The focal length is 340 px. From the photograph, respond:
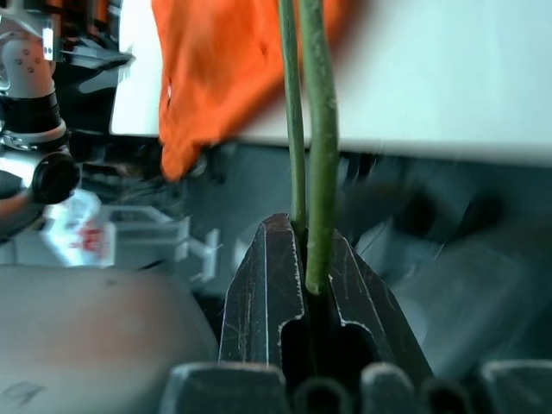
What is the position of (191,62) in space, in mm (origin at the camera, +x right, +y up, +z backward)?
(-79, 141, -333)

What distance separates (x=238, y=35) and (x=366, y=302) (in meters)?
0.264

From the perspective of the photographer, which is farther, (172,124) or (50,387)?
(172,124)

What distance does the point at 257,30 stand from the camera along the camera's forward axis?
0.254 meters

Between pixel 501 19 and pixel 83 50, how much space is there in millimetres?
302

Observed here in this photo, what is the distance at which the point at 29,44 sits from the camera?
33.6 cm

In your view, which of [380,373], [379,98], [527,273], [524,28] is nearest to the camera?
[380,373]

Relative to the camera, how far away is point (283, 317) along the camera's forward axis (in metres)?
0.056

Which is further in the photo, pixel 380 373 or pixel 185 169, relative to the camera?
pixel 185 169

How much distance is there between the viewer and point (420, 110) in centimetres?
15.9

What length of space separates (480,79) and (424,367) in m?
0.129

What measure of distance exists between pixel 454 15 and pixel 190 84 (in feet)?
0.842

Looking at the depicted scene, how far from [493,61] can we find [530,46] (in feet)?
0.040

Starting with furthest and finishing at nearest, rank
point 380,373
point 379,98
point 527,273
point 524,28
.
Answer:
point 527,273
point 379,98
point 524,28
point 380,373

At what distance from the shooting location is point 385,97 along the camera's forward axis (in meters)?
0.174

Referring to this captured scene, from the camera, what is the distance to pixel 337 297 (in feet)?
0.199

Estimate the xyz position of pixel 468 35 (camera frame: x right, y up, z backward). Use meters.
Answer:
(0.083, 0.072, -0.144)

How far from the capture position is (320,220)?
0.202 feet

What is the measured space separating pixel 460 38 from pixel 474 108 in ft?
0.107

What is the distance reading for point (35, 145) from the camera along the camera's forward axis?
1.261 feet

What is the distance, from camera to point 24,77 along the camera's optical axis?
351 millimetres

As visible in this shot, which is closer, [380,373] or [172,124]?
[380,373]

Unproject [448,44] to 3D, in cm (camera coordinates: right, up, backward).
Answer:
(7.8, 7.2, -15.0)
